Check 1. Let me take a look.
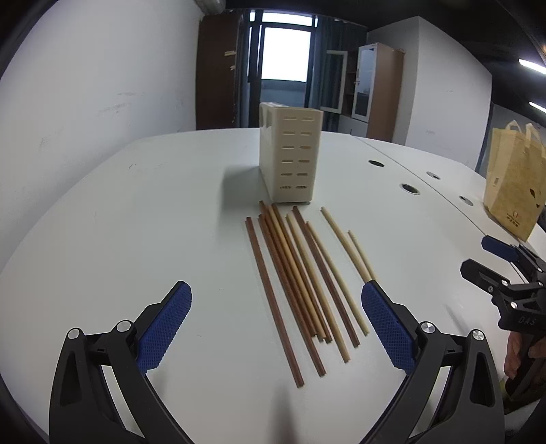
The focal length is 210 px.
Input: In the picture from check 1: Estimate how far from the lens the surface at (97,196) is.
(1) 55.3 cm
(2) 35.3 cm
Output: (2) 35.3 cm
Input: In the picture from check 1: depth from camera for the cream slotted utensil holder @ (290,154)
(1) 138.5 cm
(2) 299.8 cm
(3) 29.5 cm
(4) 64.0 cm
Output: (3) 29.5 cm
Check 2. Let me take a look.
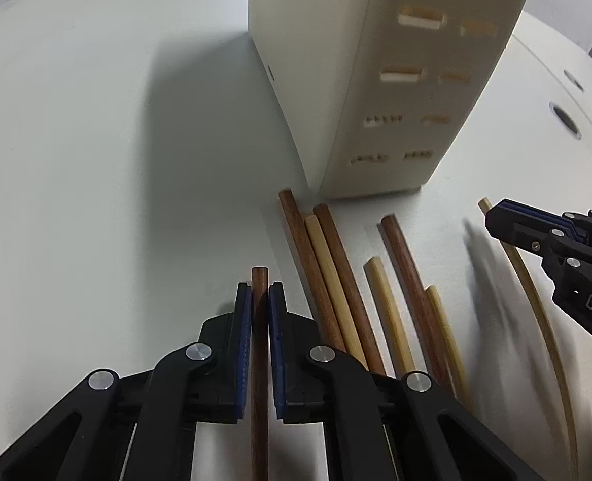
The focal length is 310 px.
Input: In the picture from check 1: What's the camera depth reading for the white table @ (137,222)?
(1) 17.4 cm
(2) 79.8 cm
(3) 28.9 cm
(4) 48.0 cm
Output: (3) 28.9 cm
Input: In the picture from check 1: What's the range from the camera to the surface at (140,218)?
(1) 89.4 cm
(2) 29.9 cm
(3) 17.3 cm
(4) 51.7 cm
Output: (2) 29.9 cm
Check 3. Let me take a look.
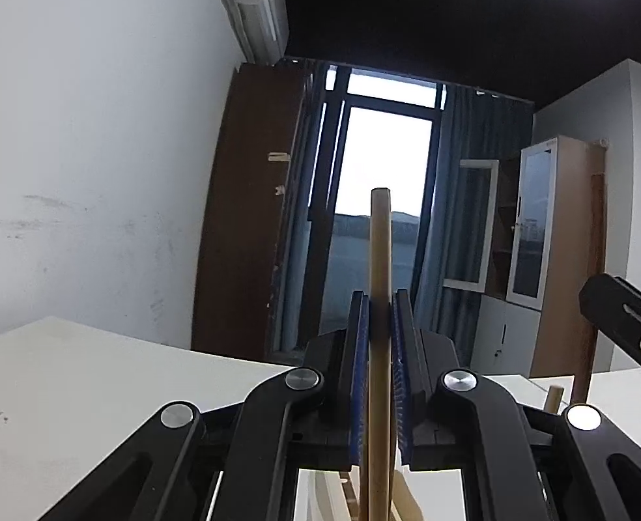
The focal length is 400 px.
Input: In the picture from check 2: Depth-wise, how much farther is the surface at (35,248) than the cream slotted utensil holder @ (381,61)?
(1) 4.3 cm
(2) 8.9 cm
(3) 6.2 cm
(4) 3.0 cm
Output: (4) 3.0 cm
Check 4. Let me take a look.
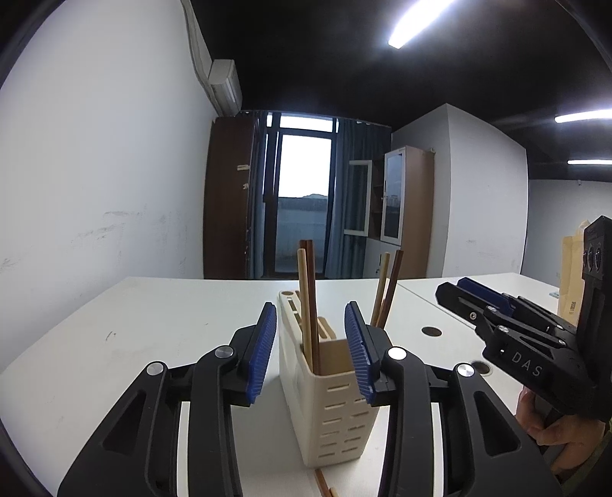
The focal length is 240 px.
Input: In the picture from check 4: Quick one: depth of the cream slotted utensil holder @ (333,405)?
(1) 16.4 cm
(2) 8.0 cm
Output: (1) 16.4 cm
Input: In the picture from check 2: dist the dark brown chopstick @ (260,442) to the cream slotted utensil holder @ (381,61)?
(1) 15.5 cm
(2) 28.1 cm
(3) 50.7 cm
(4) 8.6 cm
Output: (1) 15.5 cm
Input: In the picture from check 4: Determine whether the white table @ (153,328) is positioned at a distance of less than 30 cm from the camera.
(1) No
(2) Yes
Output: (1) No
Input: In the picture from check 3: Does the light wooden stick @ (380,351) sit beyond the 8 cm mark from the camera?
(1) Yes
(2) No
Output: (1) Yes
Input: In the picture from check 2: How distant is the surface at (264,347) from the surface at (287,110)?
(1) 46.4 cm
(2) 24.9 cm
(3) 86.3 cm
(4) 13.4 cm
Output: (4) 13.4 cm
